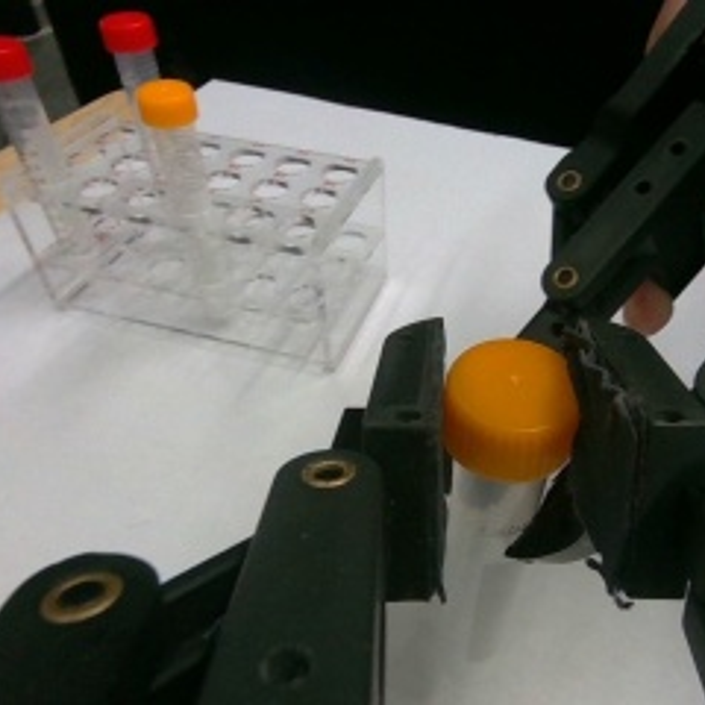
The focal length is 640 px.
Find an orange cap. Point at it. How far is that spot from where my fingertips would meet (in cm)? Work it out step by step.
Where the fingertips would meet: at (503, 395), depth ≈ 11.4 cm
Orange cap: at (512, 406), depth ≈ 9.1 cm
Ahead = object depth - fingertip depth = 9.1 - 11.4 = -2.3 cm
Right of the fingertips ≈ -0.1 cm
Down from the fingertips ≈ 0.0 cm
Total distance = √(ahead² + right² + down²) = √((-2.3)² + (-0.1)² + 0.0²) = 2.3 cm
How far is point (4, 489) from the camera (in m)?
0.252
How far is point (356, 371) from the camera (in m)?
0.309
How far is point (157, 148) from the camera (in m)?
0.250
